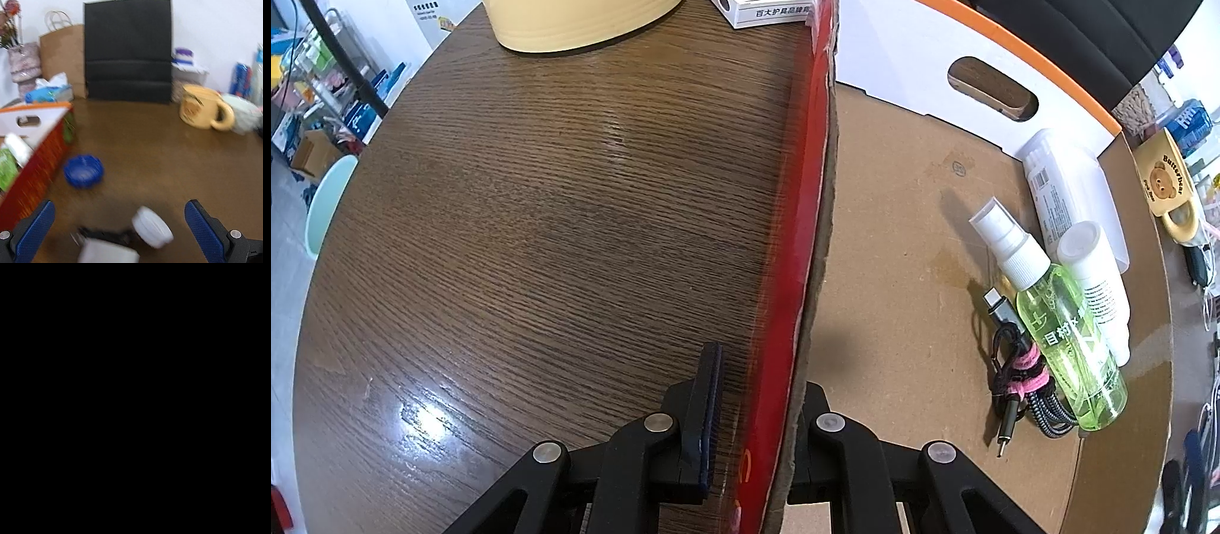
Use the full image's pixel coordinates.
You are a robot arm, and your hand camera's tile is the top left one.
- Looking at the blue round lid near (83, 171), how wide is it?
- The blue round lid near (83, 171): about 5.5 cm.
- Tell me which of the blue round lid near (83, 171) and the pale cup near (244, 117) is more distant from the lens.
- The pale cup is further.
